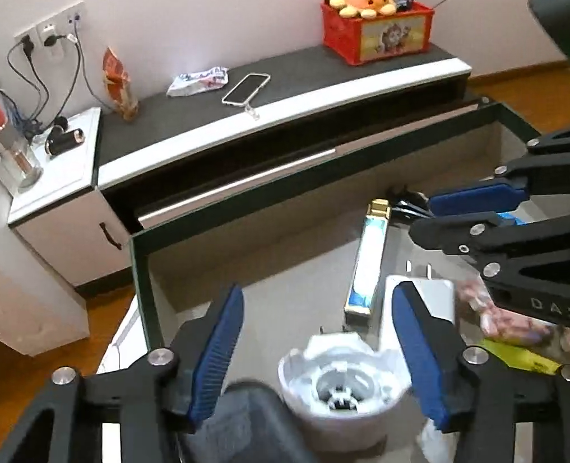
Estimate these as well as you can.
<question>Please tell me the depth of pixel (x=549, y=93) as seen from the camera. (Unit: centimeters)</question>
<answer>147.3 centimeters</answer>
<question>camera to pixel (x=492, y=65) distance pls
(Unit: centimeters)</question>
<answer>145.3 centimeters</answer>
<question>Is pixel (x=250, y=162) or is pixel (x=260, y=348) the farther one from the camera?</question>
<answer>pixel (x=250, y=162)</answer>
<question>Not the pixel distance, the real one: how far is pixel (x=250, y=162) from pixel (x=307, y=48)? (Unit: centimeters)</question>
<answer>50.7 centimeters</answer>
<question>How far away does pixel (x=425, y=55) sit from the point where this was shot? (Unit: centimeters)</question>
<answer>97.8 centimeters</answer>
